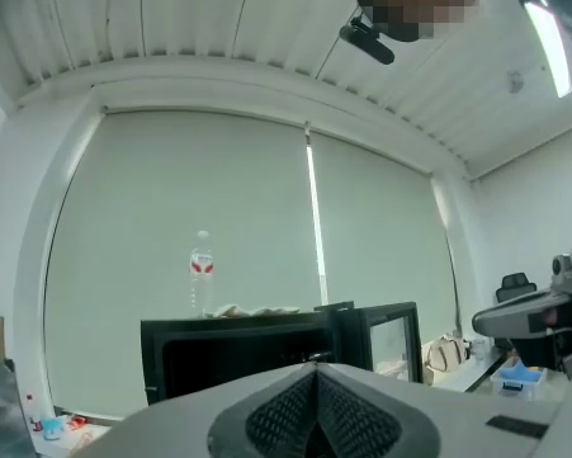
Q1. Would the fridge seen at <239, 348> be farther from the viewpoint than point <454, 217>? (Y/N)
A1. N

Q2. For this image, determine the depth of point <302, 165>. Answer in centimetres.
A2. 154 centimetres

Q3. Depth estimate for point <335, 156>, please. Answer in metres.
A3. 1.69 metres

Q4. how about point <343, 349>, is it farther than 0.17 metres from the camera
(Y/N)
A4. Y

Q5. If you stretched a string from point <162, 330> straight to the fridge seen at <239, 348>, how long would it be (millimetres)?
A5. 141 millimetres

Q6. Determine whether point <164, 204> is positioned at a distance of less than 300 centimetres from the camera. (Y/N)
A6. Y

